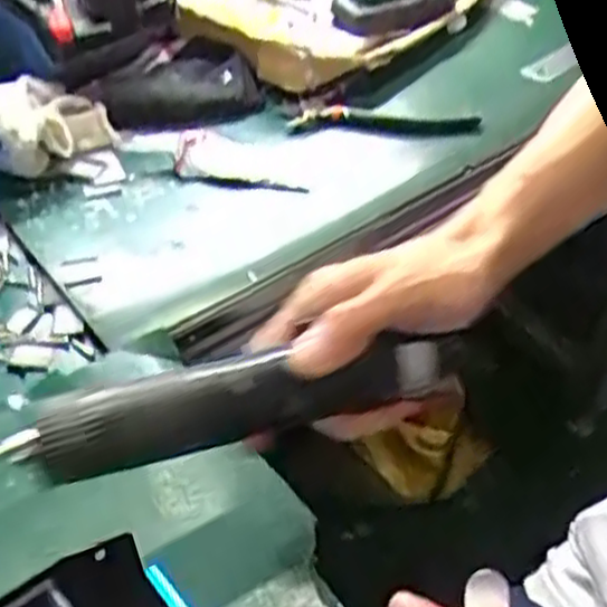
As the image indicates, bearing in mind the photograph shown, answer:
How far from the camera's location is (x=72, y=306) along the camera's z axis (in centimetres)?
48.6

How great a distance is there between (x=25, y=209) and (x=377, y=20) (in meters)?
0.31

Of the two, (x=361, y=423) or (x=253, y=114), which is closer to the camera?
(x=361, y=423)

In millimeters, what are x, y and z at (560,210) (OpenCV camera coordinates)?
(136, -49, 437)

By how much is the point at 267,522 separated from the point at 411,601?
207mm

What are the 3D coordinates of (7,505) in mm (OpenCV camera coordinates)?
(-142, 97, 398)

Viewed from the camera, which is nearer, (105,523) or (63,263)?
(105,523)

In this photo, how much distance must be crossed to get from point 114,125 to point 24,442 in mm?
356

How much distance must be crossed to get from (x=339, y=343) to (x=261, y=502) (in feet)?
0.33

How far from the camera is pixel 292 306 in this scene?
388 mm

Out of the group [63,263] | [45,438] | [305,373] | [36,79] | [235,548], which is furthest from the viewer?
[36,79]

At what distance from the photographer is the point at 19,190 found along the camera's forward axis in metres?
0.56

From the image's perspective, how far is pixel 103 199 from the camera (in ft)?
1.81

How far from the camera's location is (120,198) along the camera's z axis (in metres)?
0.55

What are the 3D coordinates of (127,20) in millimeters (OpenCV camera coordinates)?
(-127, -205, 592)

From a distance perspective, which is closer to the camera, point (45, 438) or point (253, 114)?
point (45, 438)

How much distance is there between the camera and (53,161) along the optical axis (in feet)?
1.83

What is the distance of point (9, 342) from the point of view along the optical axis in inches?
18.58

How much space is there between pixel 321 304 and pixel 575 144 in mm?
175

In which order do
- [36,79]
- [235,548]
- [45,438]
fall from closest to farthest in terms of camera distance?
[45,438] → [235,548] → [36,79]

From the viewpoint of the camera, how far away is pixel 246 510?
0.40 metres

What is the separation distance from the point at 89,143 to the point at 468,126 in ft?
0.90

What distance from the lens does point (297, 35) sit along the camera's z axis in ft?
2.17
